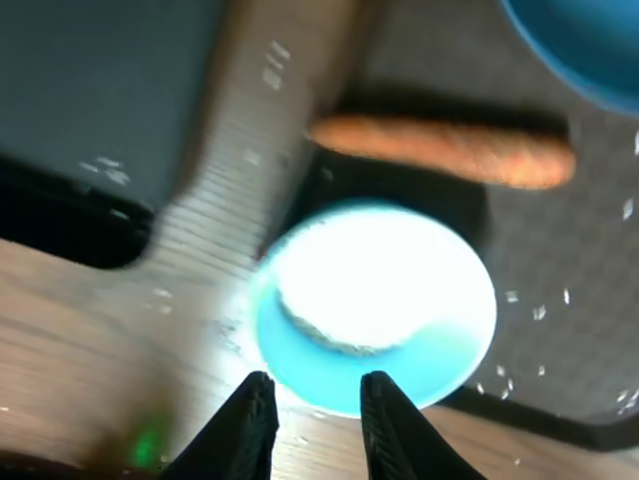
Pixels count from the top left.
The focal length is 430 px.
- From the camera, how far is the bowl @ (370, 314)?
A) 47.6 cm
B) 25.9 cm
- B) 25.9 cm
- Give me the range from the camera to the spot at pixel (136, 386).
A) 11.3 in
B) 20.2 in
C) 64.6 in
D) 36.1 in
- A) 11.3 in
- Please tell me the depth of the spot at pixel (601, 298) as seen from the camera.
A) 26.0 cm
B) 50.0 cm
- A) 26.0 cm
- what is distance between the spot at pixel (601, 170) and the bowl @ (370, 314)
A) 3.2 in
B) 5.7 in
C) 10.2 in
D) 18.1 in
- B) 5.7 in
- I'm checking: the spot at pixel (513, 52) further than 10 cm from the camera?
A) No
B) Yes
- B) Yes
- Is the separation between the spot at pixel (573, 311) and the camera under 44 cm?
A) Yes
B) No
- A) Yes
